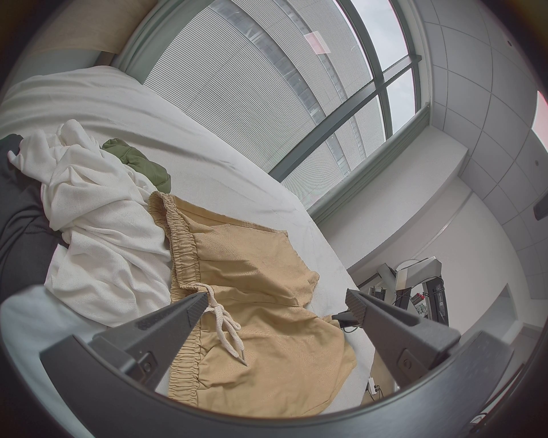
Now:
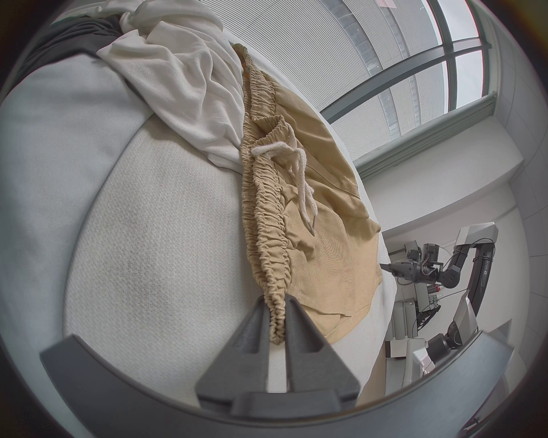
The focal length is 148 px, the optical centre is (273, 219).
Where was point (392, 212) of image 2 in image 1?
[356, 244]
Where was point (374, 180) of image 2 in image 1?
[332, 220]
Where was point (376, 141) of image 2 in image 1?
[327, 185]
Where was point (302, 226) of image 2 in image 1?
[236, 365]
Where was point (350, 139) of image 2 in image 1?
[303, 188]
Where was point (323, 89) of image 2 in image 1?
[272, 148]
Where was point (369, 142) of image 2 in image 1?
[321, 187]
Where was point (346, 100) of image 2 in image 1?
[294, 155]
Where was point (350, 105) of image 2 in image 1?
[298, 159]
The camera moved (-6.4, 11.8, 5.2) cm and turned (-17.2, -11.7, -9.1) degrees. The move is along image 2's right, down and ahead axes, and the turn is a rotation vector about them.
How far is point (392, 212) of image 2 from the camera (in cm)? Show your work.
In image 1: (356, 244)
Lens distortion: too large to triangulate
Depth by eye ≈ 160.9 cm
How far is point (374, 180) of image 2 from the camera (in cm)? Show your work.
In image 1: (332, 220)
Lens distortion: too large to triangulate
Depth by eye ≈ 179.6 cm
